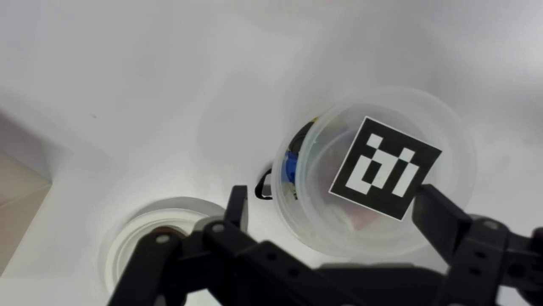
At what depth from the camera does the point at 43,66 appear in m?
0.28

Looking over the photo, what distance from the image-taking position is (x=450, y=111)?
280 mm

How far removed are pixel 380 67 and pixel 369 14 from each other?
0.147 feet

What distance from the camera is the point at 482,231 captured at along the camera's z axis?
11.1 centimetres

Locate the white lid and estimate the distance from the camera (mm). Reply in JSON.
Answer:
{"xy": [384, 170], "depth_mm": 217}

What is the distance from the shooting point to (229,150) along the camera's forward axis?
293mm

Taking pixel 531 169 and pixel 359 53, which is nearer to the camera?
pixel 359 53

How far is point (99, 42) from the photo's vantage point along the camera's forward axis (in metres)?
0.27

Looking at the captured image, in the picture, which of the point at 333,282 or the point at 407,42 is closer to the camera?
the point at 333,282

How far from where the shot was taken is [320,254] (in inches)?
12.72

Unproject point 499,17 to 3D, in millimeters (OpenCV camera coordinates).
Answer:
(188, -115, 259)

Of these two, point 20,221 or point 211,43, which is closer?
point 211,43

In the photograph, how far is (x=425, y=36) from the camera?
26.4cm

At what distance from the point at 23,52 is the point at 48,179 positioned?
0.384ft

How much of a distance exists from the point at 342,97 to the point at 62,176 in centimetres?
27.7

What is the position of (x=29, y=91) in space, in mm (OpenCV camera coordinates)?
(-220, -58, 281)

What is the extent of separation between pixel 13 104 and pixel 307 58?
27.0 cm

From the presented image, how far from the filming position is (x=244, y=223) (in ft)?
0.45

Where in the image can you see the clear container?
(288, 208)
